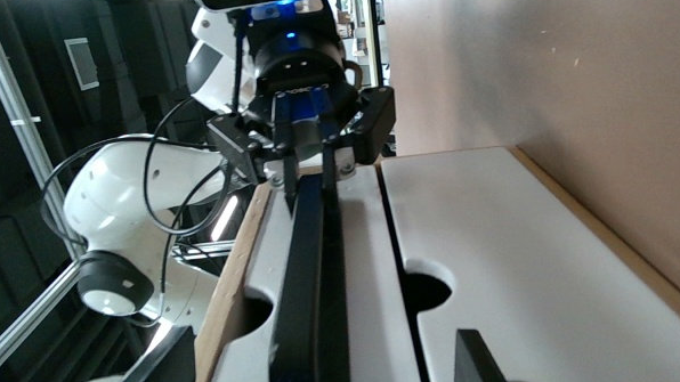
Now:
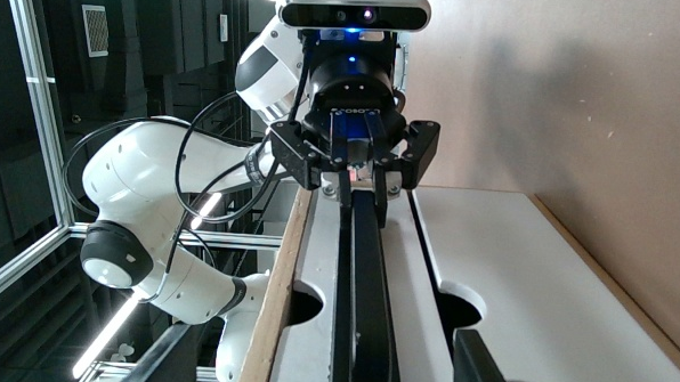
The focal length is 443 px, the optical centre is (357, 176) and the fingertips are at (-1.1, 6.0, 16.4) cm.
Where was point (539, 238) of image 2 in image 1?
[519, 193]
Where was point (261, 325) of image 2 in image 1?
[200, 345]
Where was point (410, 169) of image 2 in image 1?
[363, 142]
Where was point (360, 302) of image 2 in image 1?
[286, 304]
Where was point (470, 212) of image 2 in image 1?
[444, 178]
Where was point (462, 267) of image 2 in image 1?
[432, 240]
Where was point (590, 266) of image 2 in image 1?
[579, 216]
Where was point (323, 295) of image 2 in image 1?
[273, 298]
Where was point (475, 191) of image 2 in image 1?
[450, 153]
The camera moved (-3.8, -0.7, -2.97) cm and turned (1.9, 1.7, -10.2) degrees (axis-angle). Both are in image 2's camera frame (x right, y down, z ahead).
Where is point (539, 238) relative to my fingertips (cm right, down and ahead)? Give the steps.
Match in image 1: (519, 193)
Lens distortion: small
With the camera's turn undone = (519, 193) rotated by (-1.9, -1.7, 10.2) degrees = (498, 234)
Shift in x = 498 - 539 = -41 px
Pixels from centre = 498 - 357 = 141 px
Depth = (focal length * move right - pixels from centre * move ahead) / shift = (443 * (-3.8) - 141 * (-2.97)) / (-41) = (-1683.4 - (-418.77)) / (-41) = -1264.63 / (-41) = 30.8 cm
Right of the camera = (x - centre x) * depth / focal length = (539 - 357) * 30.8 / 443 = 12.7 cm
Down from the camera = (y - centre y) * depth / focal length = (238 - 176) * 30.8 / 443 = 4.3 cm
From the fingertips = (right, down, depth) - fingertips = (12.7, 4.3, 30.8) - (-1.1, 6.0, 16.4) = (13.8, -1.7, 14.4) cm
Is that point where the fingertips would close? no
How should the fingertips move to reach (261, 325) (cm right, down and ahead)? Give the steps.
Match in image 1: (200, 345)
Lens distortion: small
With the camera's turn undone = (200, 345) rotated by (-1.9, -1.7, 10.2) degrees = (153, 332)
Shift in x = 153 - 261 = -108 px
Pixels from centre = 153 - 357 = -204 px
Depth = (focal length * move right - pixels from centre * move ahead) / shift = (443 * (-3.8) - (-204) * (-2.97)) / (-108) = (-1683.4 - 605.88) / (-108) = -2289.28 / (-108) = 21.2 cm
Right of the camera = (x - centre x) * depth / focal length = (261 - 357) * 21.2 / 443 = -4.6 cm
Down from the camera = (y - centre y) * depth / focal length = (325 - 176) * 21.2 / 443 = 7.1 cm
From the fingertips = (right, down, depth) - fingertips = (-4.6, 7.1, 21.2) - (-1.1, 6.0, 16.4) = (-3.5, 1.1, 4.8) cm
Is that point where the fingertips would close? no
